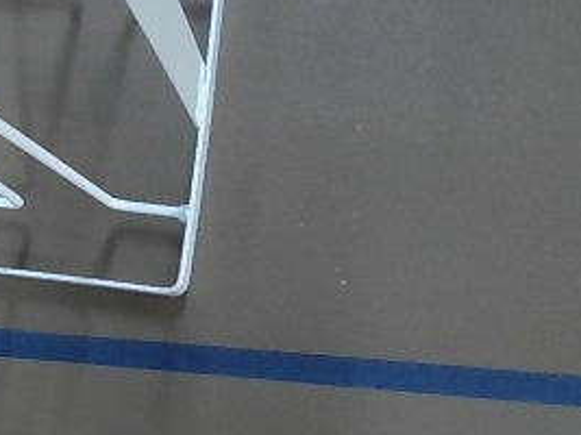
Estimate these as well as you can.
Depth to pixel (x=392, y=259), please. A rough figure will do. 336 millimeters
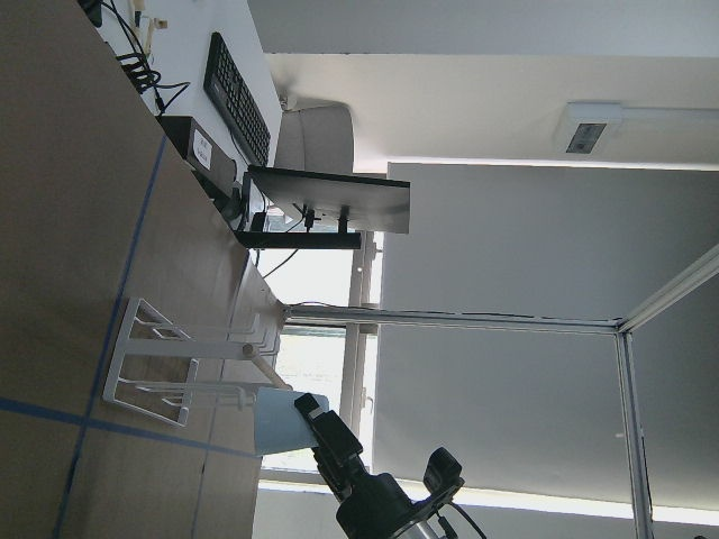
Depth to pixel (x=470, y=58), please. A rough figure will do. 2201 millimeters
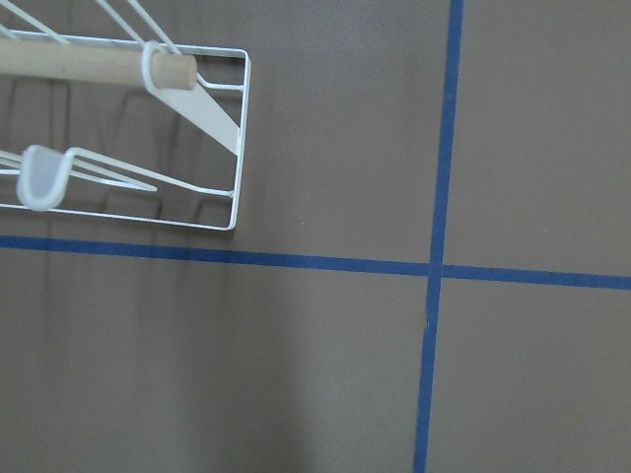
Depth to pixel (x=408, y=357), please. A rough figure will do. 347 millimeters
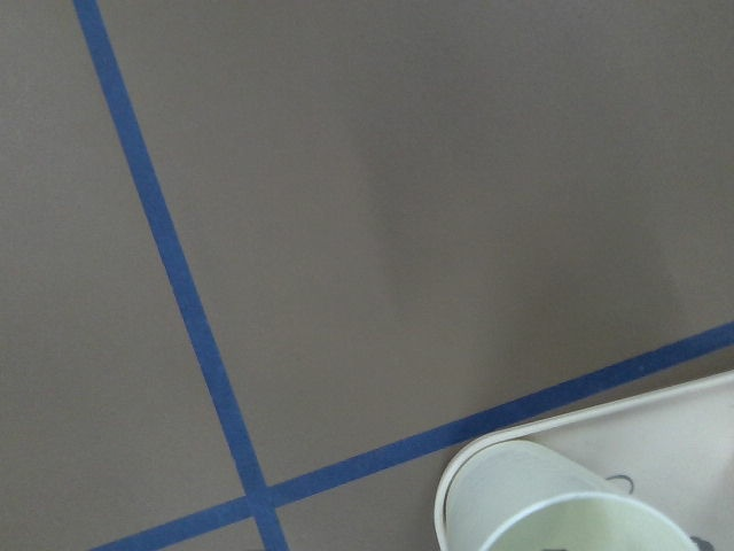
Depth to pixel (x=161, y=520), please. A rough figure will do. 231 millimeters
